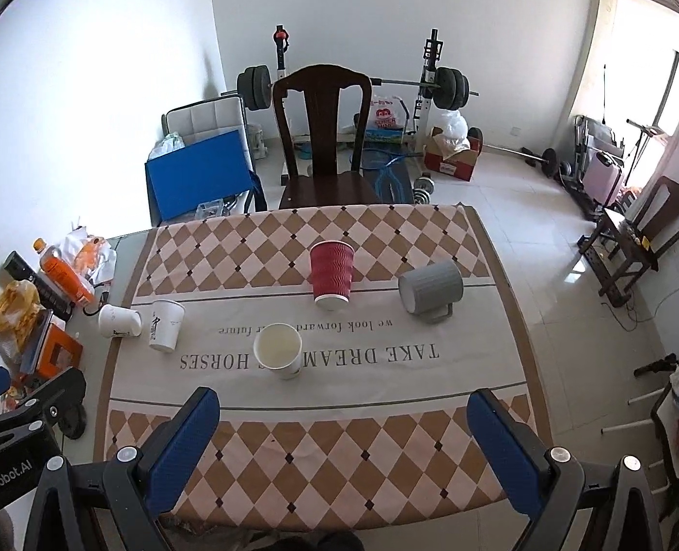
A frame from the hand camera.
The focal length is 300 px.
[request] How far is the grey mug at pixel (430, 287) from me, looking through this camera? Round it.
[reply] 0.51 m.
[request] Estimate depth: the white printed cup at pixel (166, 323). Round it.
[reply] 0.49 m.
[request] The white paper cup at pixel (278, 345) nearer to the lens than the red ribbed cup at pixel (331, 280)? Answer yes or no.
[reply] Yes.
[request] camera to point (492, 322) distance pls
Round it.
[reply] 0.54 m.
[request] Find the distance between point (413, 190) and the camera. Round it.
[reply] 1.78 m.
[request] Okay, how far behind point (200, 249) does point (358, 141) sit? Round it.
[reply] 0.62 m.
